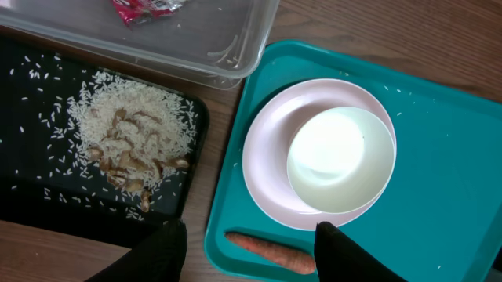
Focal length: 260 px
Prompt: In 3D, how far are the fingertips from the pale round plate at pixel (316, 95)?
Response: It measures 228 mm.

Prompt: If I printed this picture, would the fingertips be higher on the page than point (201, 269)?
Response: Yes.

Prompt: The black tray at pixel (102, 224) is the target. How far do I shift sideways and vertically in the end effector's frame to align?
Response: Move the gripper 185 mm left and 158 mm down.

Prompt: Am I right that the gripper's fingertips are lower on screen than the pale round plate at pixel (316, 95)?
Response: Yes.

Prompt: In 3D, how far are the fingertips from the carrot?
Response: It measures 263 mm.

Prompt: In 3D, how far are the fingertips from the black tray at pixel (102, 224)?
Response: It measures 294 mm.

